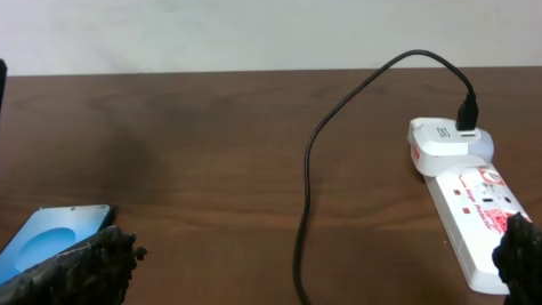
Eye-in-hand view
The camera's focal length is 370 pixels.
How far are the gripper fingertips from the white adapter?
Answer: 248 millimetres.
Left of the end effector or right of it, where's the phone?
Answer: Left.
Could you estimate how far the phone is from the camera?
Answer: 317 millimetres.
